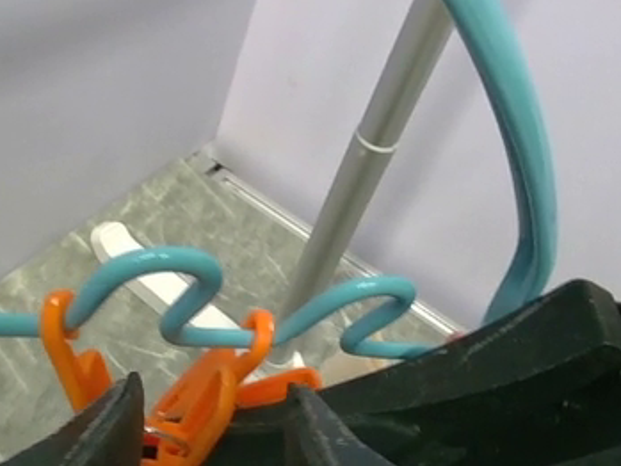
How far away does the point at (561, 77) sit from the point where this was shot, in inches? Number only. -> 22.9
Let me know the depth of the point at (164, 91). Measure in inches. Number only. -> 24.2
Please report the distance between the lens and the point at (314, 210). Measure in inches. Number only. -> 29.9
Give the 3D distance separating the point at (314, 210) and the point at (36, 402). Measure in inches. Number only. -> 14.9
Tell me: the point at (593, 313) or the point at (36, 402), which is nearer the camera? -> point at (593, 313)
Which one is less deep in the scene, the point at (524, 415) or the point at (404, 171)? -> point at (524, 415)
